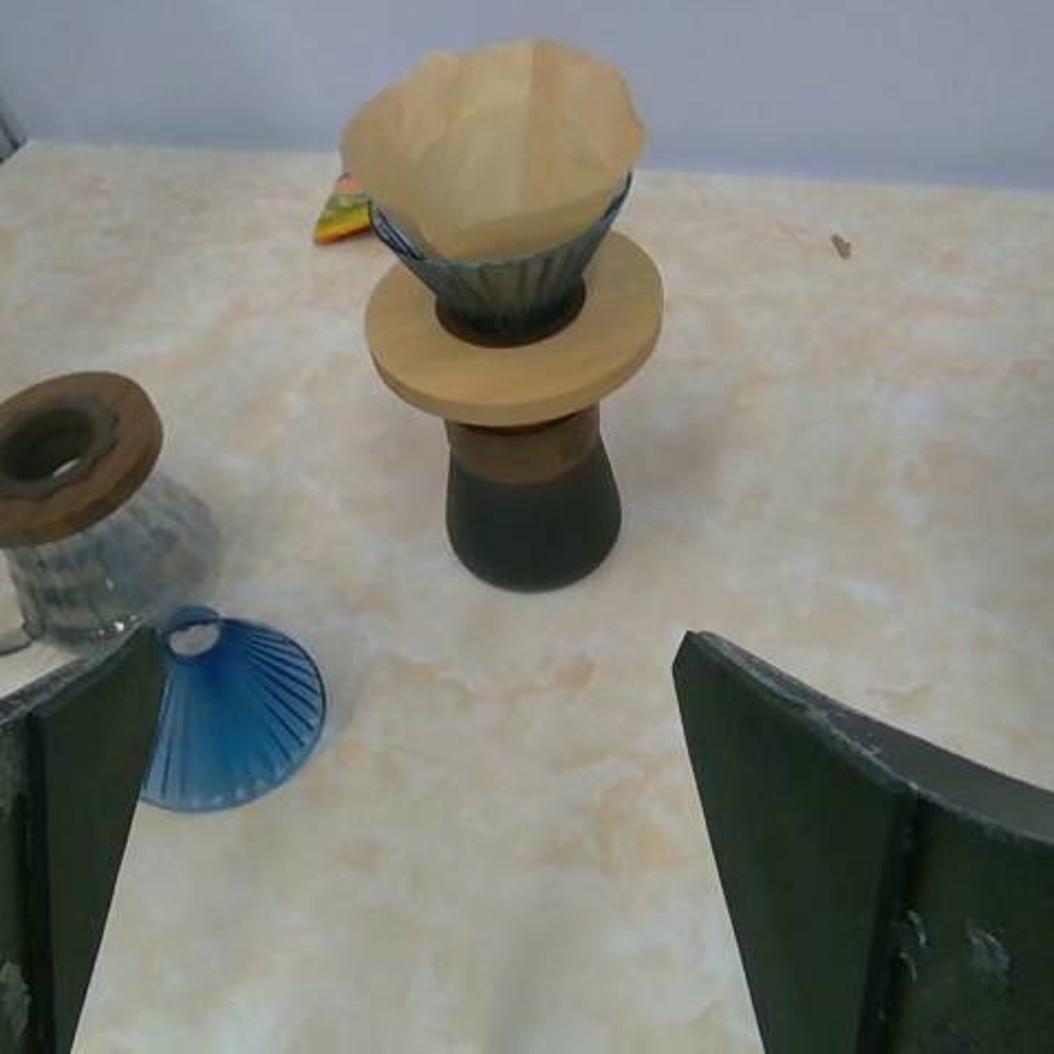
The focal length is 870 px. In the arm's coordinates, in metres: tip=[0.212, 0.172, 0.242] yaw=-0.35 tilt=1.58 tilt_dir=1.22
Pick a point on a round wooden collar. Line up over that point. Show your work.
Round wooden collar: at (71, 446)
Going straight down, the gripper lands at: (529, 983)
Gap right in the image ≈ -0.195 m
Gap up in the image ≈ 0.217 m
Image right, in the arm's axes = (cos(yaw), sin(yaw)) = (cos(-0.35), sin(-0.35)) = (0.939, -0.343)
Image up, in the arm's axes = (-sin(yaw), cos(yaw)) = (0.343, 0.939)
Move = gap right · image right + gap up · image up = -0.195 · (0.939, -0.343) + 0.217 · (0.343, 0.939) = (-0.109, 0.271) m
New position = tip + move = (0.212, 0.172) + (-0.109, 0.271) = (0.103, 0.443) m
Distance to move = √((-0.109)² + 0.271²) = 0.292 m
Lined up to begin with (within 0.02 m)? 0.292 ≥ 0.02, so no
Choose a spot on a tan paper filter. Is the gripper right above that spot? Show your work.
Tan paper filter: at (497, 151)
Going straight down, the gripper lands at: (529, 983)
Gap right in the image ≈ 0.021 m (measured in the arm's xy plane; from this camera angle, the point appears left of the landing spot)
Gap up in the image ≈ 0.247 m
Image right, in the arm's axes = (cos(yaw), sin(yaw)) = (cos(-0.35), sin(-0.35)) = (0.939, -0.343)
Image up, in the arm's axes = (-sin(yaw), cos(yaw)) = (0.343, 0.939)
Move = gap right · image right + gap up · image up = 0.021 · (0.939, -0.343) + 0.247 · (0.343, 0.939) = (0.104, 0.225) m
New position = tip + move = (0.212, 0.172) + (0.104, 0.225) = (0.316, 0.397) m
Distance to move = √(0.104² + 0.225²) = 0.248 m
Lined up (within 0.02 m)? 0.248 ≥ 0.02, so no
